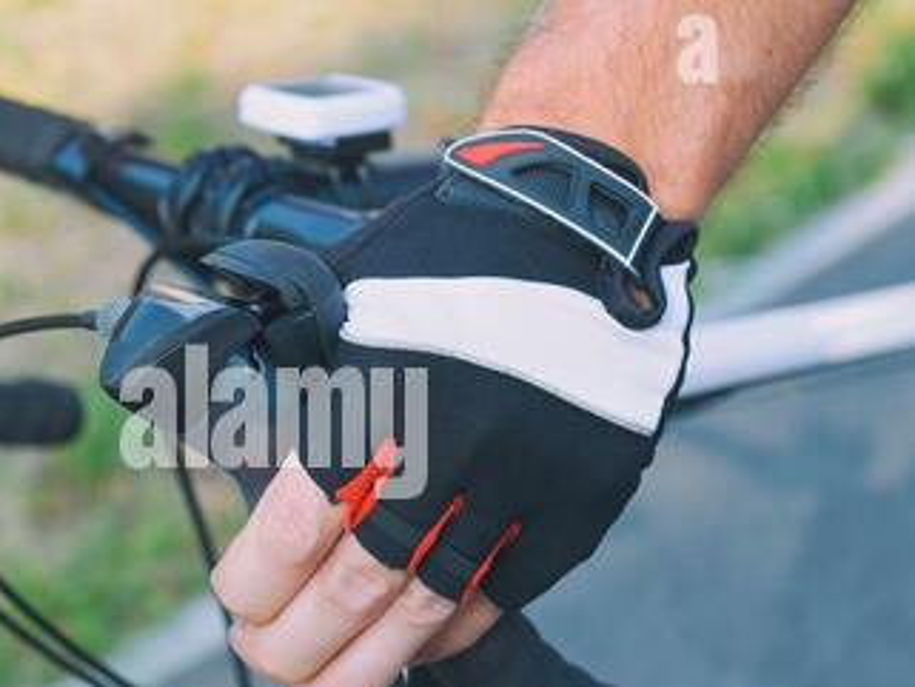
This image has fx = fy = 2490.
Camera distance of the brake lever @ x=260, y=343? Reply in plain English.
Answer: 57.8 centimeters, roughly.
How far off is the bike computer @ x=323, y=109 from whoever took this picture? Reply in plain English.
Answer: 74.5 centimeters or so.
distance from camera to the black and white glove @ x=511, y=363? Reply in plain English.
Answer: 55.8 centimeters or so.
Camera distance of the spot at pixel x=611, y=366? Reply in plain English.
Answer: The camera is 56.6 centimeters from the spot at pixel x=611, y=366.
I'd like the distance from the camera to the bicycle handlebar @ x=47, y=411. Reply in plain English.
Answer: Maybe 81.9 centimeters.
